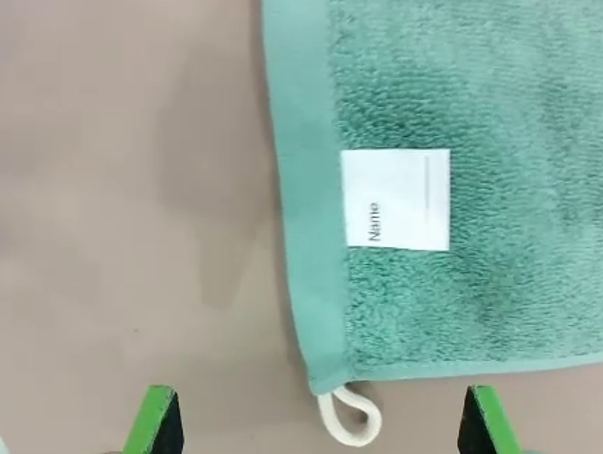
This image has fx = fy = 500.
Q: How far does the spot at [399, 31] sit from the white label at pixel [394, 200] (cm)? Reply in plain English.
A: The white label at pixel [394, 200] and the spot at [399, 31] are 5.1 cm apart.
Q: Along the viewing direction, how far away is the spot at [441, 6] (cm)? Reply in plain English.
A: In this image, the depth of the spot at [441, 6] is roughly 13.2 cm.
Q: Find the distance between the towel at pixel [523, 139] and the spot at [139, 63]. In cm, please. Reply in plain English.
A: The real-world distance between the towel at pixel [523, 139] and the spot at [139, 63] is approximately 11.7 cm.
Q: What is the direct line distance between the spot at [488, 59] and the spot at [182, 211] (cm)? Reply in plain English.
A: The Euclidean distance from the spot at [488, 59] to the spot at [182, 211] measures 10.4 cm.
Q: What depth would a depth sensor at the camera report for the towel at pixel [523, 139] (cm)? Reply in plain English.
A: From the lens, the towel at pixel [523, 139] is about 14.5 cm away.
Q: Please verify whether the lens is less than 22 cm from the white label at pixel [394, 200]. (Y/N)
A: Y
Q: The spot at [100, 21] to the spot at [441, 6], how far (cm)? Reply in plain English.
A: The distance from the spot at [100, 21] to the spot at [441, 6] is 9.8 cm.
